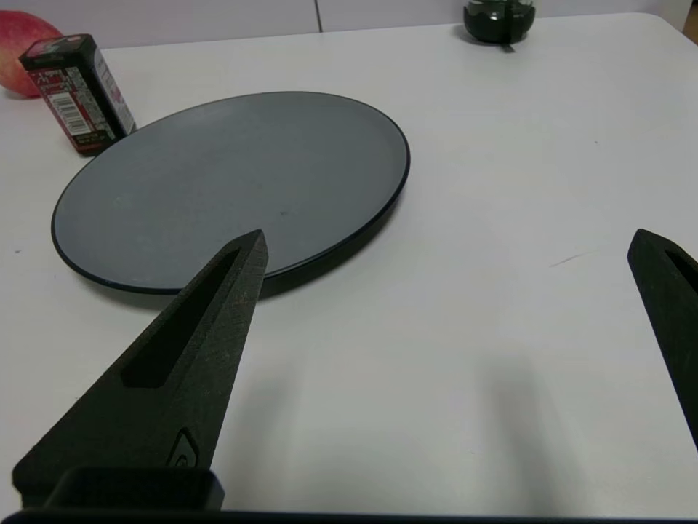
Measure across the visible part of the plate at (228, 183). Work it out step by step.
Real span ≈ 22.6 cm
Edge pixels: (51, 221), (409, 160)
Span in pixels = √((409 - 51)² + (221 - 160)²) = 363 px
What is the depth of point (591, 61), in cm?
48.0
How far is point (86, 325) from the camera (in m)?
0.261
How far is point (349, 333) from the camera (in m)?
0.247
